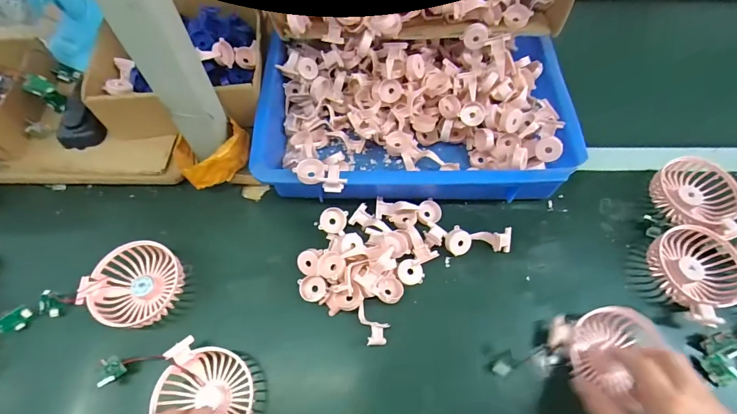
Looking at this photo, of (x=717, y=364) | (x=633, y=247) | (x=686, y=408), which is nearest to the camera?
(x=686, y=408)

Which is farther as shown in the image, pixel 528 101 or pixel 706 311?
pixel 528 101

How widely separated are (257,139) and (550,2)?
0.39 meters

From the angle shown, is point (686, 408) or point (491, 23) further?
point (491, 23)

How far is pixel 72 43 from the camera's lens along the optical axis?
51.1cm

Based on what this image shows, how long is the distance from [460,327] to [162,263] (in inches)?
13.17

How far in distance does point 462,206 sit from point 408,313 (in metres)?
0.15

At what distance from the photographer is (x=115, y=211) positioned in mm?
453

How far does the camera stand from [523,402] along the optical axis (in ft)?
1.16

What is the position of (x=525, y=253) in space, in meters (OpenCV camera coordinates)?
(0.180, 0.053, 0.424)

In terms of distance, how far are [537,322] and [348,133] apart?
1.055ft

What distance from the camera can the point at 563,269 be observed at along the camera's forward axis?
1.365ft

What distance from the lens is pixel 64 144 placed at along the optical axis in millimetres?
462

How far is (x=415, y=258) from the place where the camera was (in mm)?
417

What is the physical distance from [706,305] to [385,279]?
0.32 meters

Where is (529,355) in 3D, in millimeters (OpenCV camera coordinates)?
(163, 150, 375)

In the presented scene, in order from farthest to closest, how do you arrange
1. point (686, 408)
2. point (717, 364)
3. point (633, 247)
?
point (633, 247) > point (717, 364) > point (686, 408)

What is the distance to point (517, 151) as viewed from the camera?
1.342 feet

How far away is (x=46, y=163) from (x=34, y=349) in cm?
21.9

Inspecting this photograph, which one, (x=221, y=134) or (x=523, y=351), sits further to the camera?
(x=221, y=134)

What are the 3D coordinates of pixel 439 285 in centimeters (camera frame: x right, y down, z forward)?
(8.0, 8.8, 41.8)

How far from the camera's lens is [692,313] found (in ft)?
1.26

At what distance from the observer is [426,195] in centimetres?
44.9
